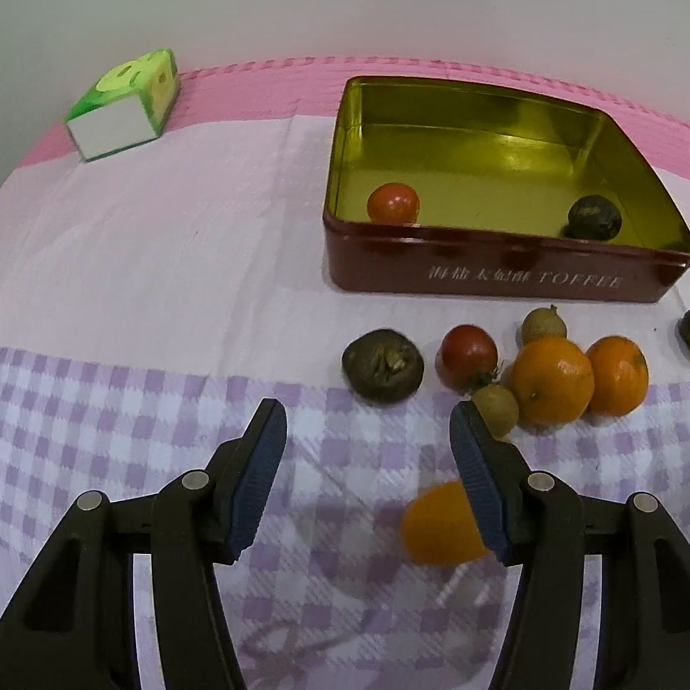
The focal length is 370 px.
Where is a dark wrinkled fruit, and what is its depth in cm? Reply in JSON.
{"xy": [382, 363], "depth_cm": 16.2}
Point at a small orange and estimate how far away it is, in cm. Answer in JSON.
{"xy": [620, 366], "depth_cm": 14.6}
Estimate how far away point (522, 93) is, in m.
0.254
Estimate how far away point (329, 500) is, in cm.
14.8
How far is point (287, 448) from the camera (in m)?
0.161
